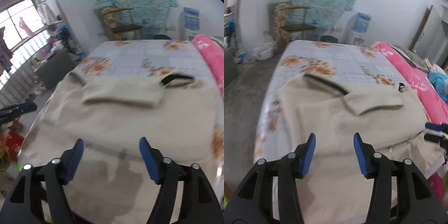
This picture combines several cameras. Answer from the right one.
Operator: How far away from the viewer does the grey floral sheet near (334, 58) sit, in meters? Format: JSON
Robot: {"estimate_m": 0.422}
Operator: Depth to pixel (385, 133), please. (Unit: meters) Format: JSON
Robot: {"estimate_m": 0.234}
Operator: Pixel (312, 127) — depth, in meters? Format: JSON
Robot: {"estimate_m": 0.200}
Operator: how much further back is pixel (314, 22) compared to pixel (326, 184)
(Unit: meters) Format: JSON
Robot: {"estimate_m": 1.108}
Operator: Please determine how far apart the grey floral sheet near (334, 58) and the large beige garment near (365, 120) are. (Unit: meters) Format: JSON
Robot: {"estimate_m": 0.321}
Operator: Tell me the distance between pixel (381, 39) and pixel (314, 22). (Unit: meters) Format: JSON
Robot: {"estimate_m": 1.320}
